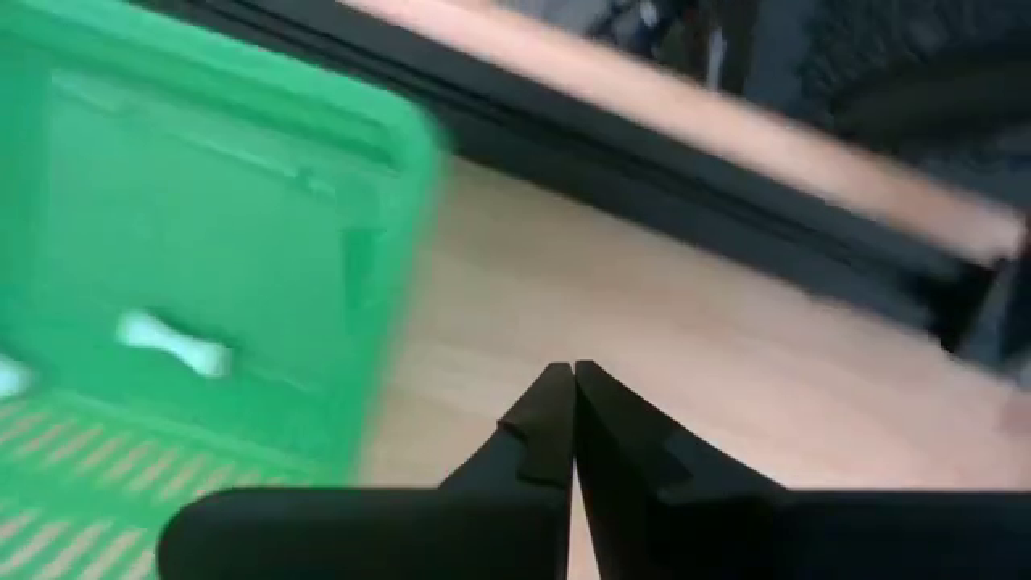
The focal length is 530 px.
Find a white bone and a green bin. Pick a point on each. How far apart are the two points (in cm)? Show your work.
White bone: at (145, 332), depth ≈ 14.5 cm
Green bin: at (219, 174), depth ≈ 13.6 cm
Gap across the image ≈ 4.9 cm
Depth gap = 14.5 − 13.6 = 0.9 cm
Total distance = √(gap across the image² + depth gap²) = √(4.9² + 0.9²) = 5.0 cm
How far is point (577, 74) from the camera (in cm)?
12.6
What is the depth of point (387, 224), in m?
0.137
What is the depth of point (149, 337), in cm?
14.5
